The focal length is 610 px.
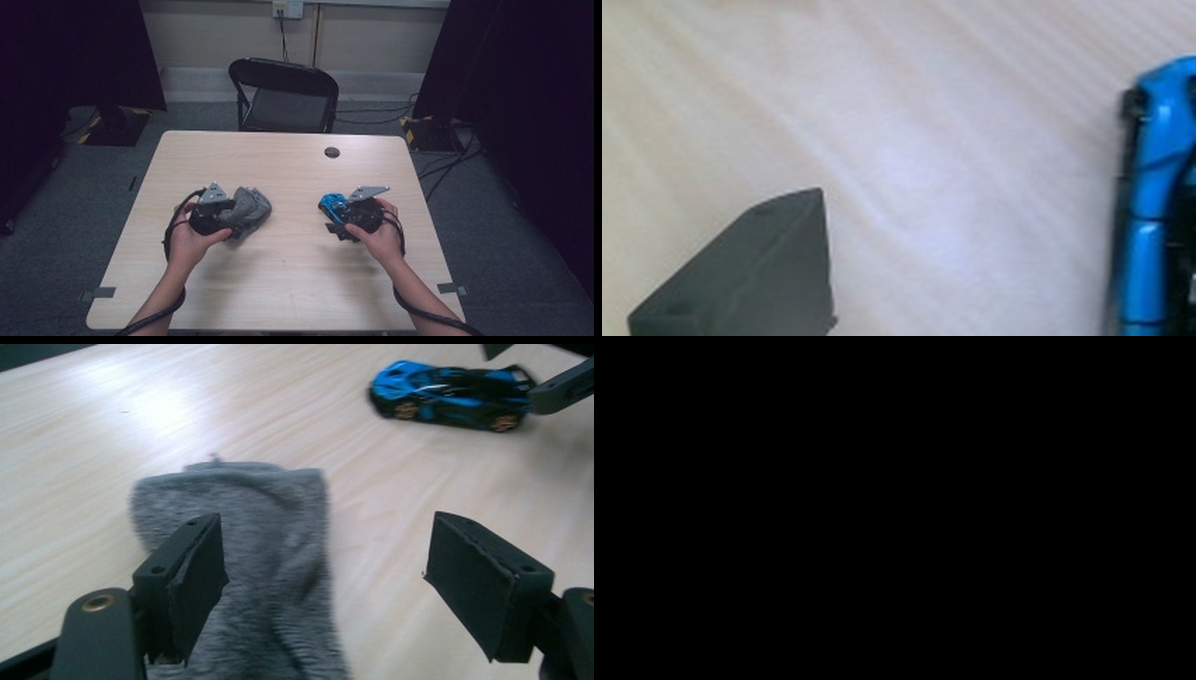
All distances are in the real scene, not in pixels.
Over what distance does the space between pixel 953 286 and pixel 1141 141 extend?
6.1 centimetres

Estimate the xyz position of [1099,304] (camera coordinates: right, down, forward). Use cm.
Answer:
(5.1, 3.5, 14.9)

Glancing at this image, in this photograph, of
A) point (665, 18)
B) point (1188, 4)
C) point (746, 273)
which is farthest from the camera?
point (665, 18)

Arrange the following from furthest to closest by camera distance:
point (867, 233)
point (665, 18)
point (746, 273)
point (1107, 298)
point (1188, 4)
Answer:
point (665, 18)
point (1188, 4)
point (867, 233)
point (1107, 298)
point (746, 273)

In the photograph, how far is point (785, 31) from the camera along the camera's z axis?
8.57 inches

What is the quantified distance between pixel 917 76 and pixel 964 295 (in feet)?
0.245

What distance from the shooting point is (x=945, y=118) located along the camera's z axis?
0.187m

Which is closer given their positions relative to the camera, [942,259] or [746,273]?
[746,273]

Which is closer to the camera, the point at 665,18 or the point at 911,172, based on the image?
the point at 911,172

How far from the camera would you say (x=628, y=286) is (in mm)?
178

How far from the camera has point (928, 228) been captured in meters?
0.169

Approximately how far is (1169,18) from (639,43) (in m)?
0.179

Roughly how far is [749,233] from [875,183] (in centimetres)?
9.6

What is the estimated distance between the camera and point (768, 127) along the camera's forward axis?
0.648ft

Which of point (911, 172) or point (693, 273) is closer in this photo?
point (693, 273)

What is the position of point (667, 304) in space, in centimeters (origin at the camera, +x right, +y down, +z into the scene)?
(-2.4, 1.4, 6.9)

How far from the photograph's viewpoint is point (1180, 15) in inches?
7.52

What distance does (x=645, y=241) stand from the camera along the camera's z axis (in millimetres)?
184

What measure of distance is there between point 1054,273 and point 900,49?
92 mm

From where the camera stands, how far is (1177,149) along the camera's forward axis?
0.458 feet

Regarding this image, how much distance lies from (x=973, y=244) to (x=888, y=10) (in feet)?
0.306

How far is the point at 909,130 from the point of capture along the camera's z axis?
187mm

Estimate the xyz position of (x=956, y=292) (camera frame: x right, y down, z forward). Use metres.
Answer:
(0.015, 0.033, 0.158)
